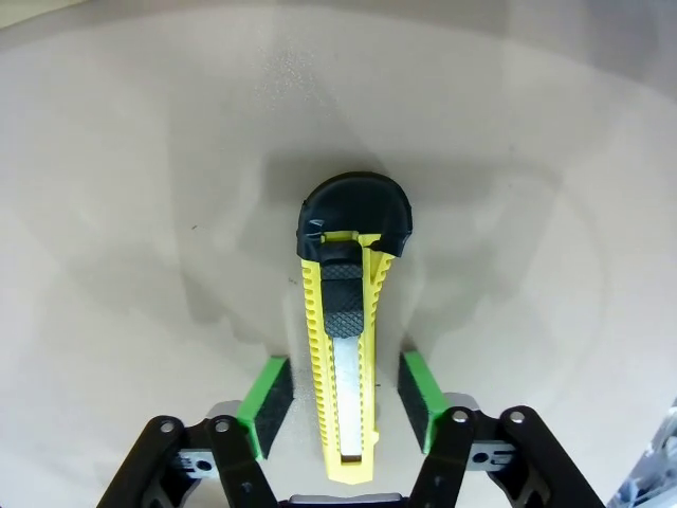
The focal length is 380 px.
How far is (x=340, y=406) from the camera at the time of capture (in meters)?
0.149

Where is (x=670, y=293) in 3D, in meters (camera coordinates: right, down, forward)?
(0.173, 0.016, 0.146)

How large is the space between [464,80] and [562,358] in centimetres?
12.9

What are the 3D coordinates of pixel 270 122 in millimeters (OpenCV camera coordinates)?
(-22, -45, 117)

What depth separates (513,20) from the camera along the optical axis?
105 millimetres

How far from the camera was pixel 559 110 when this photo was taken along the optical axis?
11.6 cm

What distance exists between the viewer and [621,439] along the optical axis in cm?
18.5

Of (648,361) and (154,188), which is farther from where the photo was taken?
(648,361)

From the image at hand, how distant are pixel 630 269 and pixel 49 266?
0.259 meters

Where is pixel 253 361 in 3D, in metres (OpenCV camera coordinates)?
(-0.035, 0.040, 0.149)

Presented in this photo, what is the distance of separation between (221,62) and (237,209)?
0.164ft

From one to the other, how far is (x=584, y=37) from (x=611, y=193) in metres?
0.063

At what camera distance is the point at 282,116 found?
0.117 m

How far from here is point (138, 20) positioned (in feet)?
0.331

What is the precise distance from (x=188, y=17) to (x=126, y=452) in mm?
211

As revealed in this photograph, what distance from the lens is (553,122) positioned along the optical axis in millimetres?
118

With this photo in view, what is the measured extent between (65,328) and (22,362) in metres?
0.051

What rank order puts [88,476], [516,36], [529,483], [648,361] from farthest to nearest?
1. [88,476]
2. [648,361]
3. [516,36]
4. [529,483]

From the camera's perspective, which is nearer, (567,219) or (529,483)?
(529,483)

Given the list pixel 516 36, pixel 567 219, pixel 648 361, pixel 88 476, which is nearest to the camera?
pixel 516 36

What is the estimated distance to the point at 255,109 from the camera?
0.115 meters

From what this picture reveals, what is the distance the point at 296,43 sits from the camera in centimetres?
10.8

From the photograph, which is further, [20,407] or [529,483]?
[20,407]
